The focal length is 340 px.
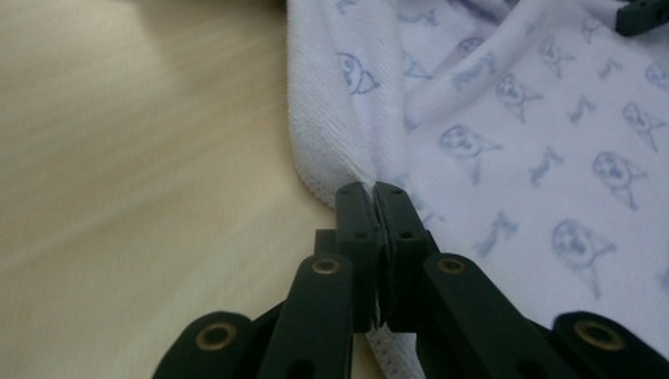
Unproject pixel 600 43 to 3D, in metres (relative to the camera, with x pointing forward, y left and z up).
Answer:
(0.225, -0.176, 0.097)

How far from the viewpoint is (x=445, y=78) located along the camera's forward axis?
6.41 inches

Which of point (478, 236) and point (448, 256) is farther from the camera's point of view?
point (478, 236)

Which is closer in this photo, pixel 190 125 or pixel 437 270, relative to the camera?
pixel 437 270

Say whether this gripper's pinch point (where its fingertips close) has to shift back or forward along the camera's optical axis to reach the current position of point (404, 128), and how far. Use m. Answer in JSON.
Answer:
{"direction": "forward", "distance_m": 0.024}

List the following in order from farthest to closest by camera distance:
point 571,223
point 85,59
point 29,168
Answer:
point 571,223 → point 85,59 → point 29,168

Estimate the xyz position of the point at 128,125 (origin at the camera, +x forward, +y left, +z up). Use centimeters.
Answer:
(12.1, 7.4, 2.3)

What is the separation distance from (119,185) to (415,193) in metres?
0.10

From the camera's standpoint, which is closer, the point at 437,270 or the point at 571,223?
the point at 437,270

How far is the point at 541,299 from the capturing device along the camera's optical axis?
12.0 cm

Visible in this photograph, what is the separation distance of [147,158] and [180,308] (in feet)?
0.17

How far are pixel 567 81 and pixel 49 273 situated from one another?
0.25 metres

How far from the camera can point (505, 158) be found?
15.7 centimetres

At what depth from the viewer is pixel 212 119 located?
13.1 centimetres

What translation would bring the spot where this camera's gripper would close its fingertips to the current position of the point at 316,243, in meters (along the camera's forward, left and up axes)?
(-0.029, 0.014, -0.006)

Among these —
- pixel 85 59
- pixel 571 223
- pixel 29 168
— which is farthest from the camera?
pixel 571 223

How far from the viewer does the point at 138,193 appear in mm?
112

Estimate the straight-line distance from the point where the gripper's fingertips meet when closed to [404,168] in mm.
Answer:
25

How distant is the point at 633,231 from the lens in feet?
0.54

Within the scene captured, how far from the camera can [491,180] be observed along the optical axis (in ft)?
0.47

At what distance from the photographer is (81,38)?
0.436 feet

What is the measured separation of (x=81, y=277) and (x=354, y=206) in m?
0.08

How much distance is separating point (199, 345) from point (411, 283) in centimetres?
4.6

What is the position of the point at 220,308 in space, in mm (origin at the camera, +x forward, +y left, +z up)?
(103, 34, -36)

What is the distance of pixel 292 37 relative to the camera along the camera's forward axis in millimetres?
136

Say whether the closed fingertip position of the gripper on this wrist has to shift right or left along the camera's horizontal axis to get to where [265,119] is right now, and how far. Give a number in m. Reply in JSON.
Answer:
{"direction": "left", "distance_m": 0.037}

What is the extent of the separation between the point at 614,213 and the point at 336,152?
0.15m
